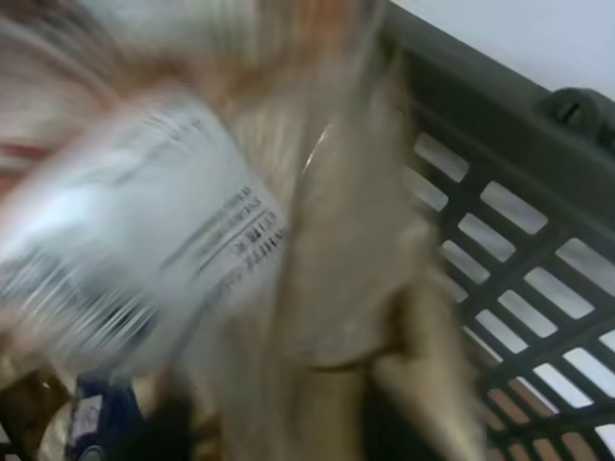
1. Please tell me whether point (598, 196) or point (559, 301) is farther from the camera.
point (559, 301)
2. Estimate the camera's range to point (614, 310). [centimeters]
17.2
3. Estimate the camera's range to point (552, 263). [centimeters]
18.0
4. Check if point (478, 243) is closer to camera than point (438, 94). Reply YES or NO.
NO
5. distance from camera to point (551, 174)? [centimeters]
15.9
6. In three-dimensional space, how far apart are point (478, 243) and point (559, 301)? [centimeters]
4.1
